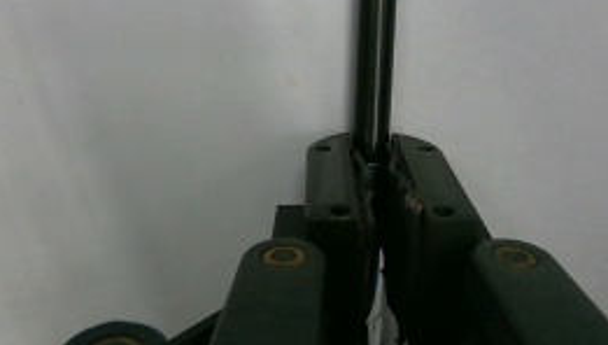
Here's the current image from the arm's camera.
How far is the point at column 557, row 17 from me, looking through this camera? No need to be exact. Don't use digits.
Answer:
ten centimetres
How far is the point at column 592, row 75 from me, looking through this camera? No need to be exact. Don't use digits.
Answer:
ten centimetres
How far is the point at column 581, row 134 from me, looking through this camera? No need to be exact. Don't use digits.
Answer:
ten centimetres
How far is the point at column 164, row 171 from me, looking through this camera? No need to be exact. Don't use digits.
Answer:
eleven centimetres
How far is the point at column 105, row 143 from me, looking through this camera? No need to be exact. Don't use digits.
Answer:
eleven centimetres
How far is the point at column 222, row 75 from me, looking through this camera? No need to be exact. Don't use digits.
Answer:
eleven centimetres
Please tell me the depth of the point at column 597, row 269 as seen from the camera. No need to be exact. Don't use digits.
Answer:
eleven centimetres
